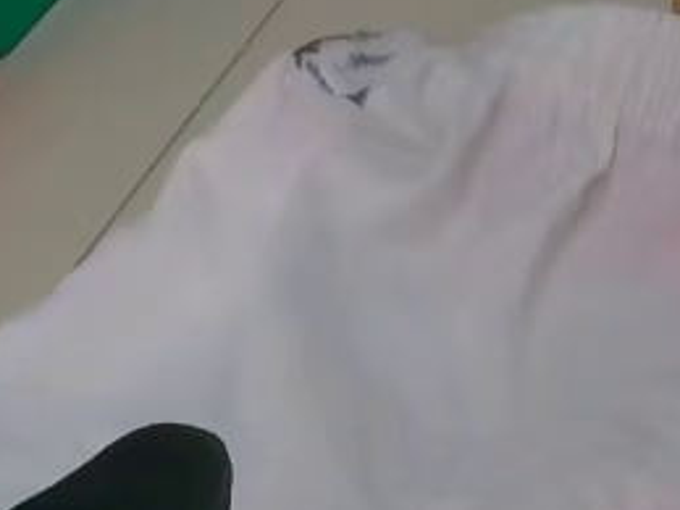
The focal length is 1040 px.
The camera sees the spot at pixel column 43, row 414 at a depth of 29.6 cm.
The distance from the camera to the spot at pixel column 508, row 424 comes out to 23.1 cm.
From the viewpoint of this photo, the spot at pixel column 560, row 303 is 25.0 cm away.
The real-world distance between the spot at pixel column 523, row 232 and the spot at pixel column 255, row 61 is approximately 25.2 cm.
